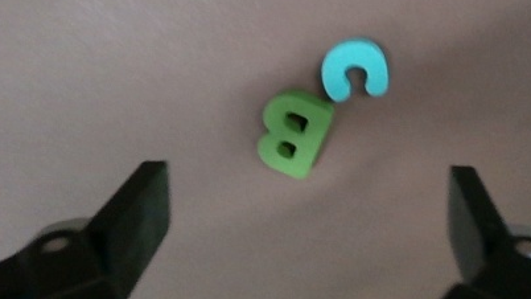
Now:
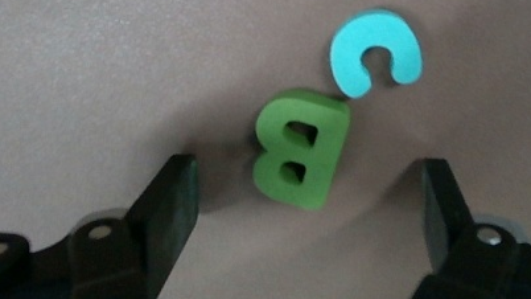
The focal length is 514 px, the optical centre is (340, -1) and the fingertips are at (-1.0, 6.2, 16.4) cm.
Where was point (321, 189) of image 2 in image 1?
[307, 165]
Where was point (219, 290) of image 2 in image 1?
[225, 228]
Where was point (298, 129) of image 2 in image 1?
[294, 119]
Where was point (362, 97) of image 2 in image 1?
[343, 101]
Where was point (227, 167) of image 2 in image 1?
[241, 137]
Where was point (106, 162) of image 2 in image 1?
[155, 126]
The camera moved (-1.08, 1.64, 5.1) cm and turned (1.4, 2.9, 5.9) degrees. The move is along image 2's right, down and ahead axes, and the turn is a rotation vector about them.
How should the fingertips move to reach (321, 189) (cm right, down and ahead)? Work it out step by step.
Match in image 1: (307, 165)
Lens distortion: small
Corrected for the turn = (307, 165) rotated by (-1.4, -2.9, -5.9) degrees = (299, 184)
Shift in x = 299 - 321 = -22 px
Pixels from centre = 299 - 340 = -41 px
Depth = (focal length * move right - pixels from centre * move ahead) / shift = (514 * (-1.08) - (-41) * 5.1) / (-22) = (-555.12 - (-209.1)) / (-22) = -346.02 / (-22) = 15.7 cm
Right of the camera = (x - centre x) * depth / focal length = (321 - 340) * 15.7 / 514 = -0.6 cm
Down from the camera = (y - centre y) * depth / focal length = (189 - (-1)) * 15.7 / 514 = 5.8 cm
Offset = (right, down, depth) - fingertips = (-0.6, 5.8, 15.7) - (-1.0, 6.2, 16.4) = (0.4, -0.4, -0.7) cm
Between the fingers? yes
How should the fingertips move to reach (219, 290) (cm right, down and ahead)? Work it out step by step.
Match in image 1: (225, 228)
Lens distortion: small
Corrected for the turn = (225, 228) rotated by (-1.4, -2.9, -5.9) degrees = (221, 258)
Shift in y = 258 - 290 = -32 px
Pixels from centre = 258 - (-1) = 259 px
Depth = (focal length * move down - pixels from centre * move ahead) / shift = (514 * 1.64 - 259 * 5.1) / (-32) = (842.96 - 1320.9) / (-32) = -477.94 / (-32) = 14.9 cm
Right of the camera = (x - centre x) * depth / focal length = (219 - 340) * 14.9 / 514 = -3.5 cm
Down from the camera = (y - centre y) * depth / focal length = (290 - (-1)) * 14.9 / 514 = 8.4 cm
Offset = (right, down, depth) - fingertips = (-3.5, 8.4, 14.9) - (-1.0, 6.2, 16.4) = (-2.5, 2.2, -1.5) cm
Between the fingers? no
